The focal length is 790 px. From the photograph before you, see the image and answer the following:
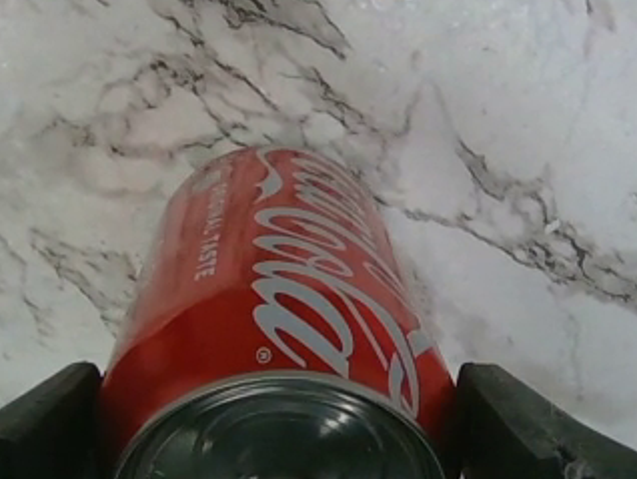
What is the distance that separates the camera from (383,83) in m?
0.213

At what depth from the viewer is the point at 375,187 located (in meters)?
0.223

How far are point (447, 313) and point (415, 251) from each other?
2.3 centimetres

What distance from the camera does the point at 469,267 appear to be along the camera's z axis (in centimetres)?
23.5

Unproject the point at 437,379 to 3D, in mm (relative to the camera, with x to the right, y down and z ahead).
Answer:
(21, 24, 137)

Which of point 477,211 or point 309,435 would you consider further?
point 477,211

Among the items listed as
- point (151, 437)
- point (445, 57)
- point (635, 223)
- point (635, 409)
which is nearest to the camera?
point (151, 437)

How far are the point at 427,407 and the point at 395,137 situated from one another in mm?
106

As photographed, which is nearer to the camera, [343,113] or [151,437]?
[151,437]

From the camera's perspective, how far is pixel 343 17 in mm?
206

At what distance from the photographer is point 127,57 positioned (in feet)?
0.676

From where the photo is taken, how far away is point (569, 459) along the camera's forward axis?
0.093 m

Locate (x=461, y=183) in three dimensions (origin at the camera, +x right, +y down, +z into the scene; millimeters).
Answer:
(41, -16, 225)

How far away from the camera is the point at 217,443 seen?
0.387 ft

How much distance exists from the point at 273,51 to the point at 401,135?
0.136 feet

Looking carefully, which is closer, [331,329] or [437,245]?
[331,329]

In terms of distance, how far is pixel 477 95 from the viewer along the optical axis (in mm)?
216

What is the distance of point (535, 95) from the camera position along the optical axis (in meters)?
0.217

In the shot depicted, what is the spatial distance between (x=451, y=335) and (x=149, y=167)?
0.104 m

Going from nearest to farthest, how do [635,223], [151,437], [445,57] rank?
[151,437]
[445,57]
[635,223]

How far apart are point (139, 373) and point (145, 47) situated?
109mm

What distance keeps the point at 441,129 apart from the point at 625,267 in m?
0.073

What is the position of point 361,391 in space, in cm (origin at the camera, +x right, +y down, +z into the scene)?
(0.6, 2.3, 11.8)
